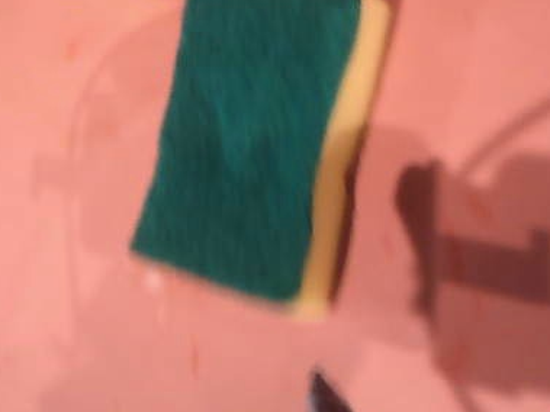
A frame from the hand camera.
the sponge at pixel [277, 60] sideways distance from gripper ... 3 cm to the right
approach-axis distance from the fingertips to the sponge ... 14 cm
